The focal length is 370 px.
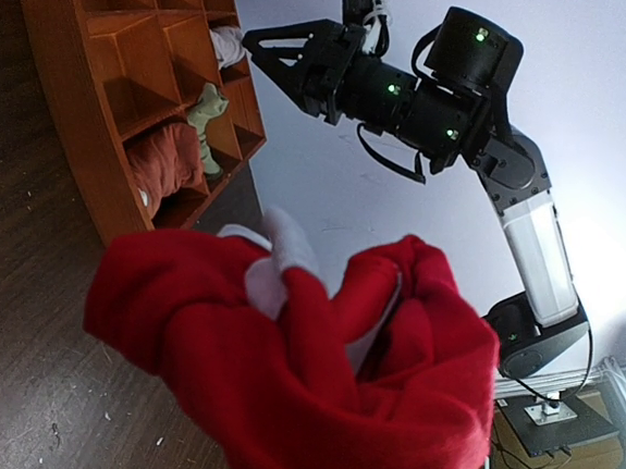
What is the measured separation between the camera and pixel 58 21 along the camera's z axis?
0.159 metres

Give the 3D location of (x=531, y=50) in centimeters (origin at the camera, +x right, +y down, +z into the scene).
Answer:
(33.9, -29.1, 45.3)

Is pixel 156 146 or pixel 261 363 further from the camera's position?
pixel 156 146

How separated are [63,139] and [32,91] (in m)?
0.040

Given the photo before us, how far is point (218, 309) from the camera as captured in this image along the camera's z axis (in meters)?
0.081

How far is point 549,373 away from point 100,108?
0.978 meters

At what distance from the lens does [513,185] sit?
277 millimetres

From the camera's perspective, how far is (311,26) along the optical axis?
10.39 inches

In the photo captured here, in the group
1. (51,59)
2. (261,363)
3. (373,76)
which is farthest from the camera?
(373,76)

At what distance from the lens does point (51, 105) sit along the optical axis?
18.9cm

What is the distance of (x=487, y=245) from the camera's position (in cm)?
61.2

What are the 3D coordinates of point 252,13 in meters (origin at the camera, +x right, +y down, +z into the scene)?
(-0.098, -0.345, 0.498)

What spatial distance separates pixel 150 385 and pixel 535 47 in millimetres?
665

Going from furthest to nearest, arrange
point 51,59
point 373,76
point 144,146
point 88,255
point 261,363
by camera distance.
point 373,76, point 144,146, point 88,255, point 51,59, point 261,363

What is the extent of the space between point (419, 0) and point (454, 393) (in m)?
0.555

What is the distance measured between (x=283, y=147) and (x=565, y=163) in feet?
1.612

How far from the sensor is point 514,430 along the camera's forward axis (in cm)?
69.7

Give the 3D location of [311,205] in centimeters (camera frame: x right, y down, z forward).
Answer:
(-0.2, -5.1, 63.5)

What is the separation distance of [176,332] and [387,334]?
2.06 inches

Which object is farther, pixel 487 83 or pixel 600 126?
pixel 600 126

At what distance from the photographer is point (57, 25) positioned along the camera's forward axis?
0.525ft

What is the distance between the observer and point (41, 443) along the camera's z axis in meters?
0.155

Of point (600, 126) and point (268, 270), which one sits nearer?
point (268, 270)
